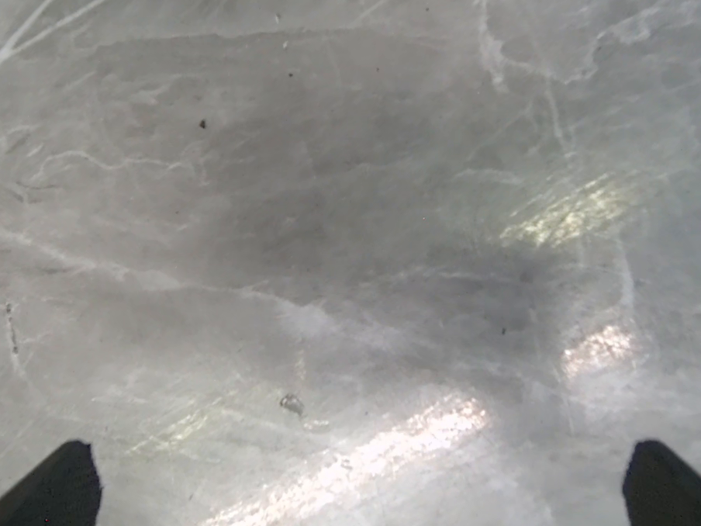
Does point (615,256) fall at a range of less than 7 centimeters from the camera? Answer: nope
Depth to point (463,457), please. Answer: The image puts point (463,457) at a depth of 14.5 centimeters.
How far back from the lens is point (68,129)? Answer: The range from the camera to point (68,129) is 13.6 centimeters.
